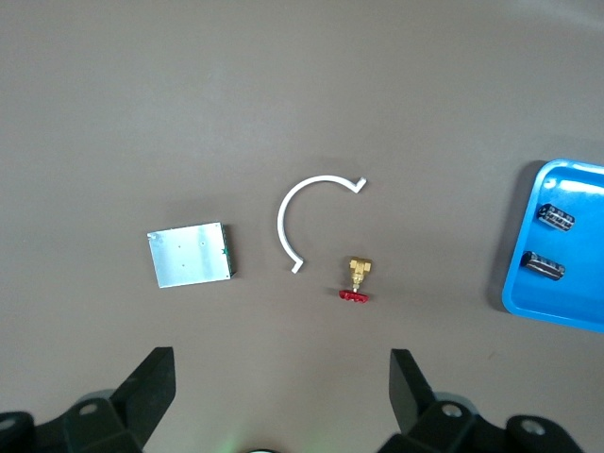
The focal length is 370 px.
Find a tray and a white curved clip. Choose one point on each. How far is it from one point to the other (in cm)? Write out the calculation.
Tray: at (571, 301), depth ≈ 62.6 cm
White curved clip: at (326, 178), depth ≈ 61.3 cm
Offset in the image plane ≈ 47.4 cm
Depth offset = 62.6 − 61.3 = 1.3 cm
Straight-line distance = √(offset in the image plane² + depth offset²) = √(47.4² + 1.3²) = 47.4 cm
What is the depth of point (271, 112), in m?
0.614
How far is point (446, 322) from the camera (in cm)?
64.9
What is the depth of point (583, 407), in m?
0.658
